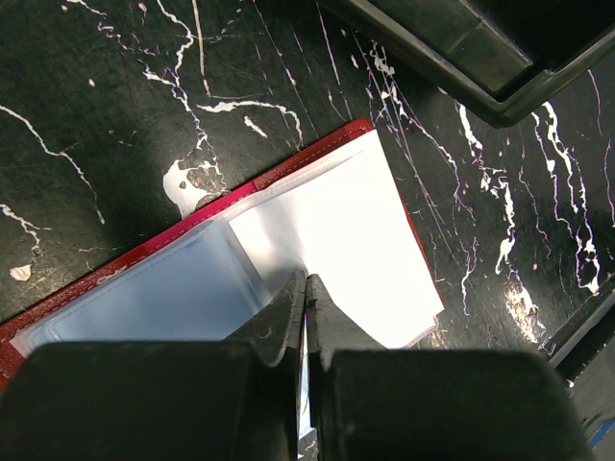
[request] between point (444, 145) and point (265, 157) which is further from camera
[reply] point (444, 145)
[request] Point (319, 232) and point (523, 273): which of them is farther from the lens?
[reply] point (523, 273)
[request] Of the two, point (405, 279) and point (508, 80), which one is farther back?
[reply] point (405, 279)
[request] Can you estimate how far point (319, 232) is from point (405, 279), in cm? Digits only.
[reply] 4.8
